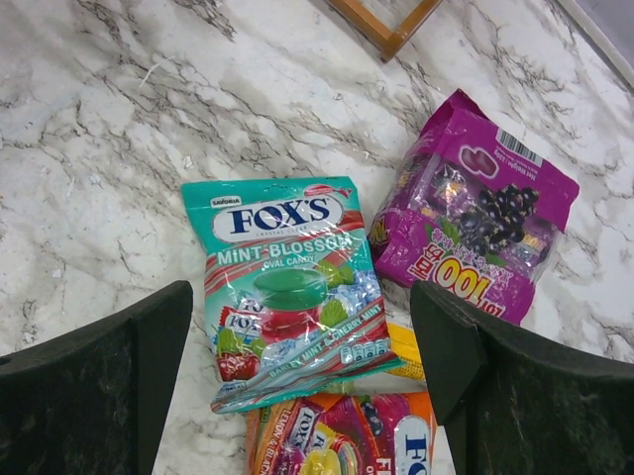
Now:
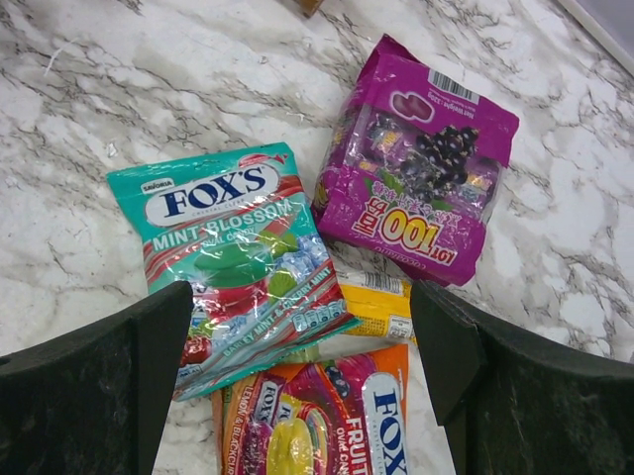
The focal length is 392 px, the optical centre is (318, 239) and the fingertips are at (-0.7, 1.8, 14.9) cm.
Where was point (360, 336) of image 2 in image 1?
[397, 377]
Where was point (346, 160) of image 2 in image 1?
[410, 205]
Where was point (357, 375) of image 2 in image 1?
[391, 415]
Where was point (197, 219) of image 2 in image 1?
[260, 240]
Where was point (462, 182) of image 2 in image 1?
[517, 240]
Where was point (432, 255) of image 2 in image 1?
[480, 307]
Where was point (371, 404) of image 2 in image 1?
[402, 446]
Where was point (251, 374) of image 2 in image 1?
[291, 398]
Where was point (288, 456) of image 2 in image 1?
out of view
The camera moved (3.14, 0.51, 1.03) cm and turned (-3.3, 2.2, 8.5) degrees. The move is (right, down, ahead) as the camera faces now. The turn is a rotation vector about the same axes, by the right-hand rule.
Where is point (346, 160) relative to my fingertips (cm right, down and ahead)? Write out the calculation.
Same point in image 1: (410, 205)
Lens distortion: small
Without the rotation = (410, 205) rotated by (3.3, -2.2, -8.5) degrees = (387, 170)
Parallax in x = 387 - 346 = 41 px
Pixels from centre = 387 - 318 = 69 px
Depth = (focal length × move right - pixels from centre × move ahead) / parallax = (392 × 3.14 - 69 × 1.03) / 41 = (1230.88 - 71.07) / 41 = 1159.81 / 41 = 28.3 cm
Right of the camera = (x - centre x) × depth / focal length = (346 - 318) × 28.3 / 392 = 2.0 cm
Down from the camera = (y - centre y) × depth / focal length = (160 - 239) × 28.3 / 392 = -5.7 cm
From the fingertips = (right, down, depth) - fingertips = (2.0, -5.7, 28.3) - (-0.7, 1.8, 14.9) = (2.7, -7.5, 13.4) cm
If I closed now, would that point be between the fingertips? no
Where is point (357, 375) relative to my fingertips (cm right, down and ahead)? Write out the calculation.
Same point in image 1: (391, 415)
Lens distortion: small
Without the rotation = (391, 415) rotated by (3.3, -2.2, -8.5) degrees = (397, 376)
Parallax in x = 397 - 357 = 40 px
Pixels from centre = 397 - 318 = 79 px
Depth = (focal length × move right - pixels from centre × move ahead) / parallax = (392 × 3.14 - 79 × 1.03) / 40 = (1230.88 - 81.37) / 40 = 1149.51 / 40 = 28.7 cm
Right of the camera = (x - centre x) × depth / focal length = (357 - 318) × 28.7 / 392 = 2.9 cm
Down from the camera = (y - centre y) × depth / focal length = (375 - 239) × 28.7 / 392 = 10.0 cm
From the fingertips = (right, down, depth) - fingertips = (2.9, 10.0, 28.7) - (-0.7, 1.8, 14.9) = (3.6, 8.2, 13.8) cm
If I closed now, would that point be between the fingertips? no
